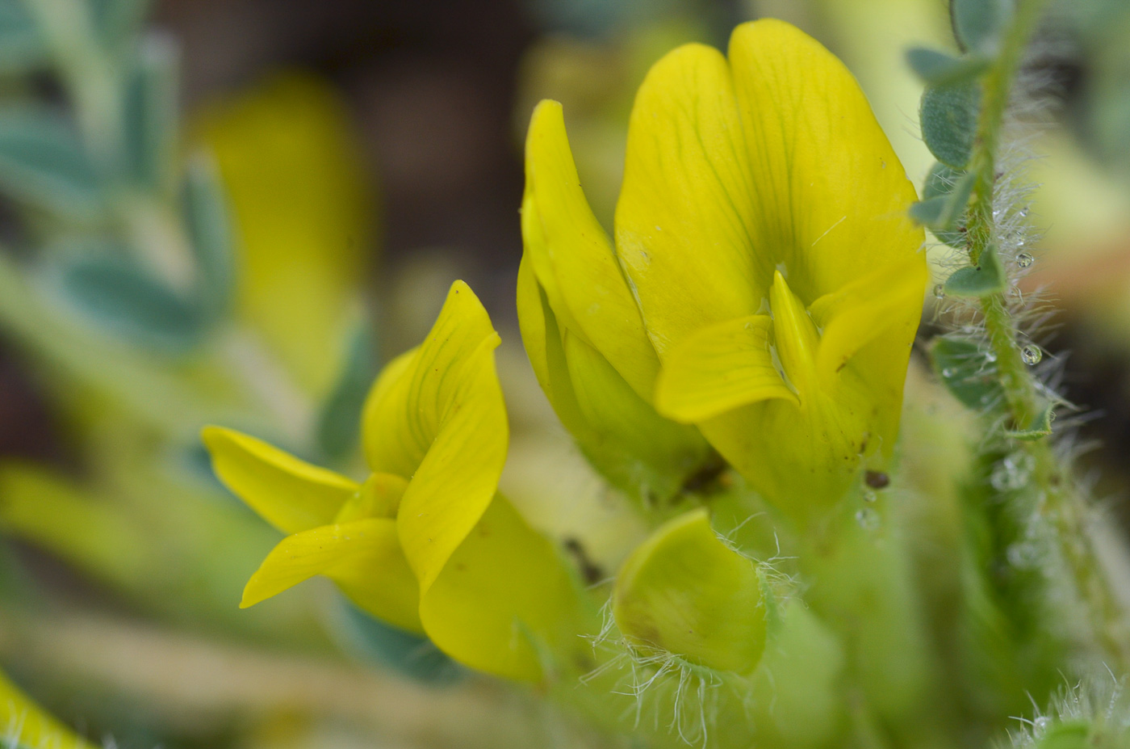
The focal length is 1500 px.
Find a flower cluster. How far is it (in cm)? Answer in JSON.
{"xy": [634, 372], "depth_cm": 6.0}
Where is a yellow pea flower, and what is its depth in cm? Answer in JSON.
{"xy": [767, 258], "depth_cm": 6.1}
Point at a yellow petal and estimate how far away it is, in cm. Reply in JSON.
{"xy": [754, 181], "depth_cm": 5.9}
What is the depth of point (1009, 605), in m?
0.07
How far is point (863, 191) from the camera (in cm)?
5.8
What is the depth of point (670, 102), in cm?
5.8
